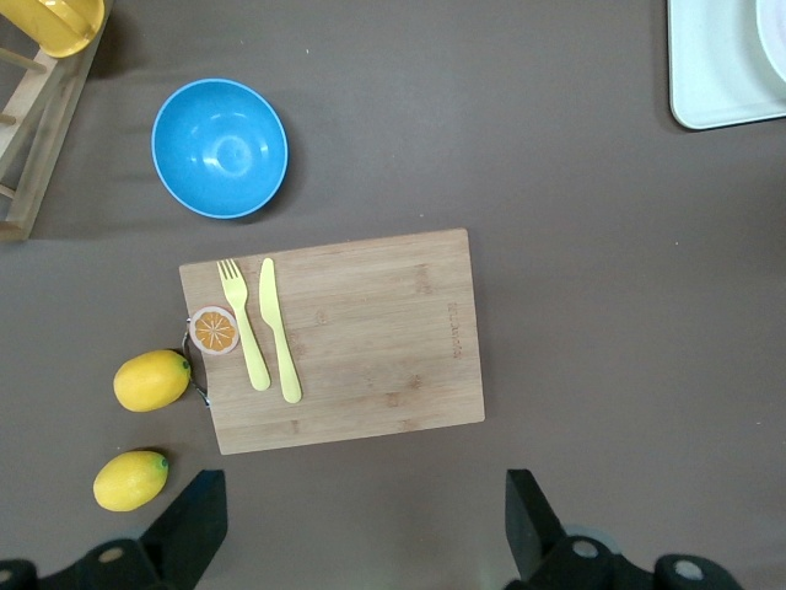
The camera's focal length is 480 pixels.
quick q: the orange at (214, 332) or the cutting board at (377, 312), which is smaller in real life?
The orange.
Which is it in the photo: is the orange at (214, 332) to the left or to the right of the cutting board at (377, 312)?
Left.
